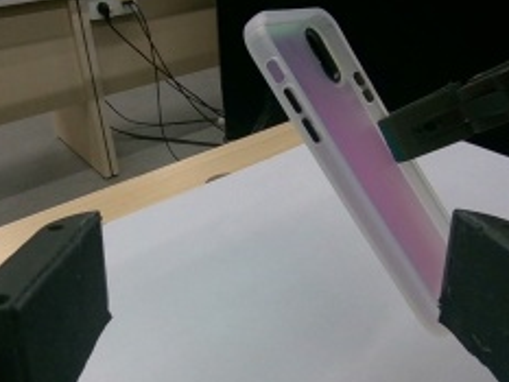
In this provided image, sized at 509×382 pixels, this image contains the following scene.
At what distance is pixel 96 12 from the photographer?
1590 mm

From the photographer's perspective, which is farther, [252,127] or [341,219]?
[252,127]

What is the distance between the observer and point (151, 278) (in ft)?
1.248

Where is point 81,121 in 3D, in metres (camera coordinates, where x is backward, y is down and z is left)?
(-1.833, -0.272, 0.674)

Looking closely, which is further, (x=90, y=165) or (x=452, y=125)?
(x=90, y=165)

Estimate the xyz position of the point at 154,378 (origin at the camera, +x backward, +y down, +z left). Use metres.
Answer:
(-0.298, 0.121, 0.065)

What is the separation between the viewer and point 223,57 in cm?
152.6

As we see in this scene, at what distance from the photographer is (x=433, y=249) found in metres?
0.213

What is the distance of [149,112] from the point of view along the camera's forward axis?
92.24 inches

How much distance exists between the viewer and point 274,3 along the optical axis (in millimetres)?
1356

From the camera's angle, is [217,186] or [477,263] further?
[217,186]

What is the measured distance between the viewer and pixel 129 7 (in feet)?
5.419

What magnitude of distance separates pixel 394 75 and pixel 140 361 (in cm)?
101.6

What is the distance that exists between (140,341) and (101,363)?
0.030 m

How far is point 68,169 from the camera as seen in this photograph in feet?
6.464

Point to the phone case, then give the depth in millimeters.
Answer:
[354,149], 196 millimeters

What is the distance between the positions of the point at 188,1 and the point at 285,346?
5.629ft

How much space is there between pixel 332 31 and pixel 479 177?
13.25 inches
